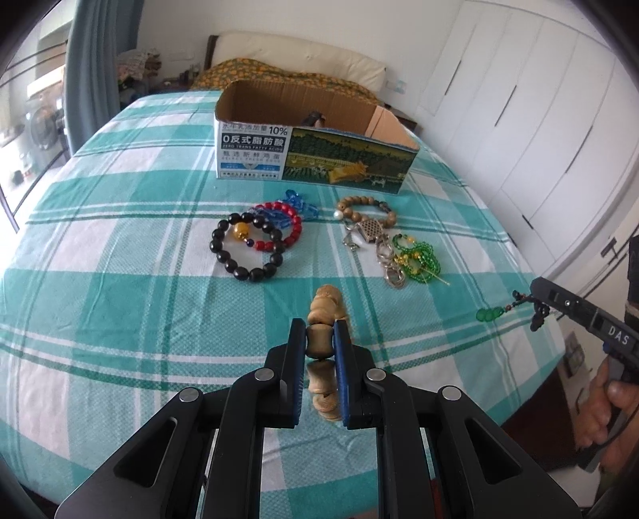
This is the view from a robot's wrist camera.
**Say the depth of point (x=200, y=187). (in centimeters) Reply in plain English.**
In camera coordinates, point (x=200, y=187) has a depth of 27.0 cm.

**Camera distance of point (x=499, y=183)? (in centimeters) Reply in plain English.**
In this image, the depth of point (x=499, y=183) is roughly 158.5 cm.

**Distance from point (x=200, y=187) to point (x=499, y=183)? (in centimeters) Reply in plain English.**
Going straight from point (x=499, y=183) to point (x=200, y=187) covers 220.8 cm.

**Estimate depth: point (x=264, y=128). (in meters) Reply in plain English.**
The z-distance from the camera to point (x=264, y=128) is 0.247 m.

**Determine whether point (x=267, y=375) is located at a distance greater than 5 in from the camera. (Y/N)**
N

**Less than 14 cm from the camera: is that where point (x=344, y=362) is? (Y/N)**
Y

